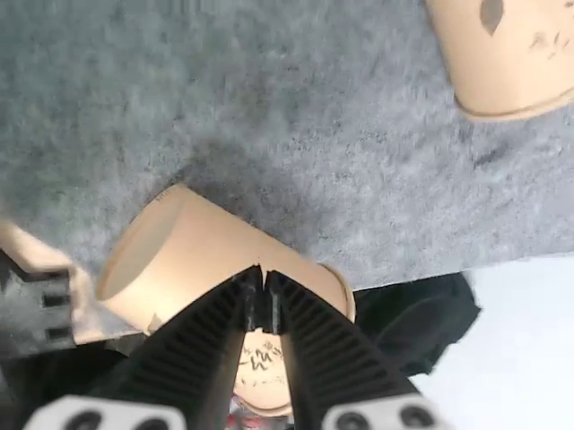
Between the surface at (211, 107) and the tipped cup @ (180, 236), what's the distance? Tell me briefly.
Around 6.0 centimetres.

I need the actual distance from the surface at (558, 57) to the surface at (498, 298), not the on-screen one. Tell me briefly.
roughly 68.0 centimetres

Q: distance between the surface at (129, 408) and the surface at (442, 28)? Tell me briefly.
Just about 19.6 centimetres.

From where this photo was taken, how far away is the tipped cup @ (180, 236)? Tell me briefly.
The depth is 14.2 centimetres.

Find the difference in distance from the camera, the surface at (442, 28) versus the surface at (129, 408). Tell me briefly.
11.8 centimetres farther.

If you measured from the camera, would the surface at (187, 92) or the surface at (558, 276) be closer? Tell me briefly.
The surface at (187, 92) is nearer the lens.

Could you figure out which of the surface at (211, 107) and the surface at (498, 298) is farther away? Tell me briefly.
The farther one is the surface at (498, 298).

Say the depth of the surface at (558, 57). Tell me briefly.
16.2 centimetres from the camera.

